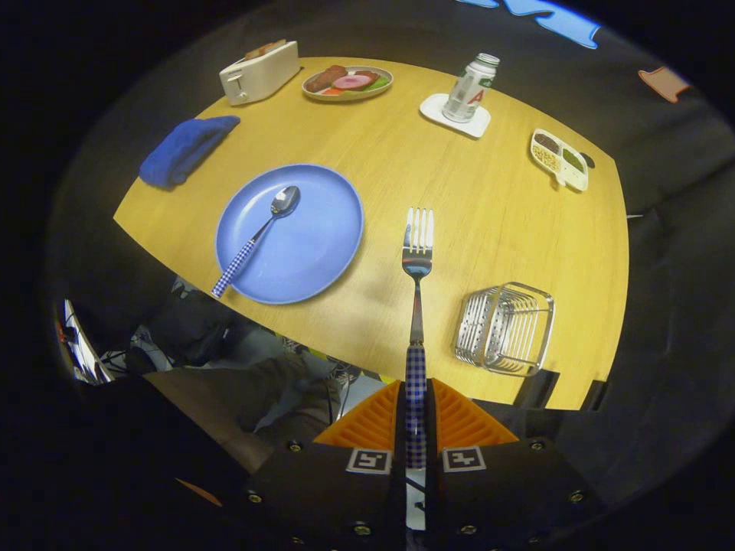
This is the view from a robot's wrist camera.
camera to the spoon @ (258, 233) distance pls
31.8 centimetres
How far away does the divided white dish @ (559, 159) sit from the point where this was shot?
34.9 centimetres
Please identify which of the fork @ (416, 264) and the white coaster @ (475, 125) is nearest the camera.
The fork
Is the blue plate @ (305, 253) at less than 63 centimetres from the camera? Answer yes or no.
Yes
Compare the point at (297, 199) with the point at (455, 411): which one is closer to the camera?
The point at (455, 411)
Need depth of the point at (257, 160) from the camera.
36.6 centimetres
What's the distance between the divided white dish @ (559, 159) and the spoon @ (258, 233)?
57.0 centimetres
